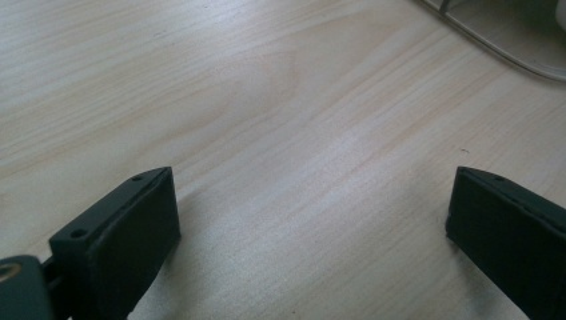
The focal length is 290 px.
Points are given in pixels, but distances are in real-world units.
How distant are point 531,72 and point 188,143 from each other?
0.155 m

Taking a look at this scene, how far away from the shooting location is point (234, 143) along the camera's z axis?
114 mm

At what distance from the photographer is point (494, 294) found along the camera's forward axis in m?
0.088

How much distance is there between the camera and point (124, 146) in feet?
0.372

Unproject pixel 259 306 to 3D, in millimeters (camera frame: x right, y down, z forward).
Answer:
(-7, 45, 88)

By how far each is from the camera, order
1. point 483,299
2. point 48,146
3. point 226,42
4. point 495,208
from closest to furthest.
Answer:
point 495,208 → point 483,299 → point 48,146 → point 226,42

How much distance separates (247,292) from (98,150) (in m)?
0.079

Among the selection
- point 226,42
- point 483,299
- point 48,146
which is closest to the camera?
point 483,299

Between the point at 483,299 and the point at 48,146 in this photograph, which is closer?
the point at 483,299

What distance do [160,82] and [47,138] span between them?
50 mm

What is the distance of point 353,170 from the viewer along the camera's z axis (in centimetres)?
10.8

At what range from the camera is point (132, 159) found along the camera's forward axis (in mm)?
111

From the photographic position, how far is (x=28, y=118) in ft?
0.392

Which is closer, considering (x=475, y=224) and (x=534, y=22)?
(x=475, y=224)

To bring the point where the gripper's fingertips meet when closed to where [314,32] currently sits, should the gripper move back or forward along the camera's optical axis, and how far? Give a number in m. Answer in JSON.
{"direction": "forward", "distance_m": 0.030}

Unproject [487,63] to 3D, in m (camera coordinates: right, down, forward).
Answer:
(0.096, -0.045, 0.133)

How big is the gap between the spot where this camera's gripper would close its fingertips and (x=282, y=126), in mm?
23

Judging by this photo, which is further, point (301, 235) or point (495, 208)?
point (301, 235)

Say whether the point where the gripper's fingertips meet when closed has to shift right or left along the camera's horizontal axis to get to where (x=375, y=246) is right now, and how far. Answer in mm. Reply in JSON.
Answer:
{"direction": "right", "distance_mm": 21}

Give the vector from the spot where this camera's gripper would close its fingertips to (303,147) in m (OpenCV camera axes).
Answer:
(-0.002, -0.011, 0.000)

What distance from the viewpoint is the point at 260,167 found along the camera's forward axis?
10.9 cm

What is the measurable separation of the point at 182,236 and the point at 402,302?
0.074 meters

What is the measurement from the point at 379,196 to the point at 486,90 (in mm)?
74

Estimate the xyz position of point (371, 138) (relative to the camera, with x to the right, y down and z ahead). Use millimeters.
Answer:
(36, -9, 115)

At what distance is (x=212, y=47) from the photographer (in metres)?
0.138

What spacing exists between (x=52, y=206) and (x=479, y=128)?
0.543 ft

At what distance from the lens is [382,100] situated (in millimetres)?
123
